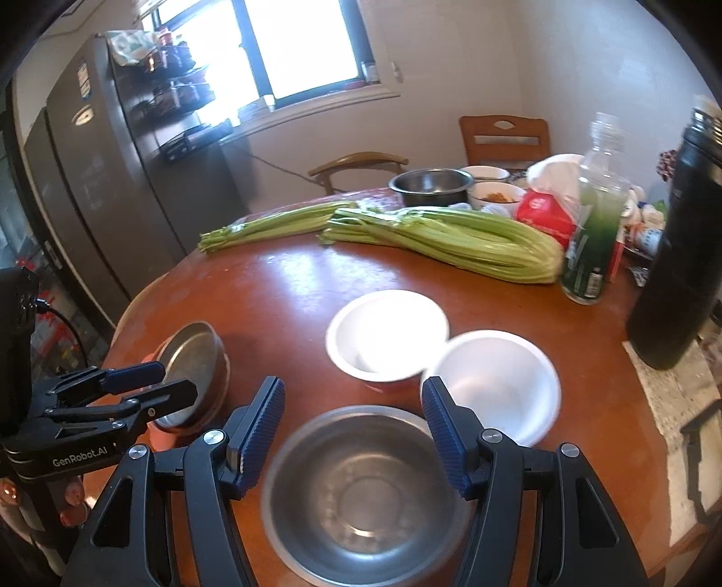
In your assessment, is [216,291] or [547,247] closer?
[547,247]

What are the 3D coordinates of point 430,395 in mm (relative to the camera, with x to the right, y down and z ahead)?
(29, 34, 104)

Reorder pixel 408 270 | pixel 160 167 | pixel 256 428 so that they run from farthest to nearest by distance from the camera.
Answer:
pixel 160 167 → pixel 408 270 → pixel 256 428

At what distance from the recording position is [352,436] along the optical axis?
0.679 feet

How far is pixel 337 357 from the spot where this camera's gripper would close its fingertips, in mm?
111

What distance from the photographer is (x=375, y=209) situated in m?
0.453

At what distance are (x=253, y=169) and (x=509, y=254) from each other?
1386 mm

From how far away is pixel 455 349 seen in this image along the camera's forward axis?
216mm

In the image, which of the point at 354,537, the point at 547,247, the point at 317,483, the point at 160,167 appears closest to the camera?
the point at 354,537

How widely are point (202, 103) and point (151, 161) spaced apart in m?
0.357

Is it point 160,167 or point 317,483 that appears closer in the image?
point 317,483

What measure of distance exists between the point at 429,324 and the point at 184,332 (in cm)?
30.4

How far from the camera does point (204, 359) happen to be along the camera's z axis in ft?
0.981

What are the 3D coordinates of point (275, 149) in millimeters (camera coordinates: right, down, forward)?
(-411, -805, 1202)

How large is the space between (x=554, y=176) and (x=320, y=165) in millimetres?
1197

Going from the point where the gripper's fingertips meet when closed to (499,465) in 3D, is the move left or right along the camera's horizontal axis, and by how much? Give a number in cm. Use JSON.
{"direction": "right", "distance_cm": 3.8}

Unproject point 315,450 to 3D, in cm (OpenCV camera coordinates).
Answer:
(-3.3, 11.5, 20.2)

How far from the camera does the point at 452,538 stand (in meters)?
0.120

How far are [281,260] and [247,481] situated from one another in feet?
1.558

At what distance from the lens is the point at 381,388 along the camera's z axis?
0.255 metres

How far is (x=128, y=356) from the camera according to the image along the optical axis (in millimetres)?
398

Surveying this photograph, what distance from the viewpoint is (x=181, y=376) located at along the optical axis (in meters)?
0.295

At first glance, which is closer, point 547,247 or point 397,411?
point 397,411

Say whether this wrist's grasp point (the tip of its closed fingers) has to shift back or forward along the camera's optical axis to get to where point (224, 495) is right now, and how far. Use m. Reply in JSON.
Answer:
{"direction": "back", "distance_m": 0.075}

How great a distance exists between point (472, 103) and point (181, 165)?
4.378 feet

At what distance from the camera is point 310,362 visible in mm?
310

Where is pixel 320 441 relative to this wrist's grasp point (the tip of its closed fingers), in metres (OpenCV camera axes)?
(-0.030, 0.069, 0.074)
